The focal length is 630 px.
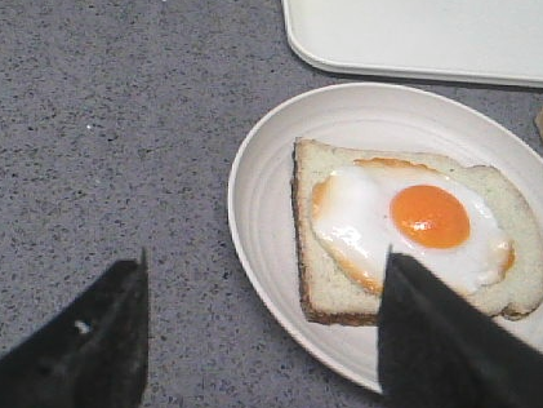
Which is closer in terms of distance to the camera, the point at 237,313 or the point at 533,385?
the point at 533,385

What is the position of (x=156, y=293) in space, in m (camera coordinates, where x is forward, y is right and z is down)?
(0.308, -0.055, 0.043)

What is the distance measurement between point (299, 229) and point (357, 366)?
7.1cm

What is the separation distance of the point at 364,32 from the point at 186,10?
0.131m

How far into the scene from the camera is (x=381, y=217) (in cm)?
32.8

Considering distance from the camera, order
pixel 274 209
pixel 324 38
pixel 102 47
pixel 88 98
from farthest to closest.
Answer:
pixel 324 38
pixel 102 47
pixel 88 98
pixel 274 209

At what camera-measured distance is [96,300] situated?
3.74 inches

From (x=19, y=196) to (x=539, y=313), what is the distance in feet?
0.900

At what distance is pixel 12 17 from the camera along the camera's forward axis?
403 mm

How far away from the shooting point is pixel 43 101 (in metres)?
0.366

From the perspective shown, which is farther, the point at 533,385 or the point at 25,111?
the point at 25,111

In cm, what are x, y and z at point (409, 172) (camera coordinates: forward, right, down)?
(35.2, 7.6, -1.8)

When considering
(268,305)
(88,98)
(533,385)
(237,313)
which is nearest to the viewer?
(533,385)

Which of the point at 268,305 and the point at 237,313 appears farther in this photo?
the point at 237,313

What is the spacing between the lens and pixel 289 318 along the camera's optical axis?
300mm

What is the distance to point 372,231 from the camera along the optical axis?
1.055 ft

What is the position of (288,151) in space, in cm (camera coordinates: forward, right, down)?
(36.7, 1.0, -3.0)

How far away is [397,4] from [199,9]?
0.159 metres

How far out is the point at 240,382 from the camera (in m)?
0.292

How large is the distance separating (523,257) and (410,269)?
25.7cm

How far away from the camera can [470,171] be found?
1.206ft

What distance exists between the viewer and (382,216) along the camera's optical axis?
329 mm

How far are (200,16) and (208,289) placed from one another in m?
0.214
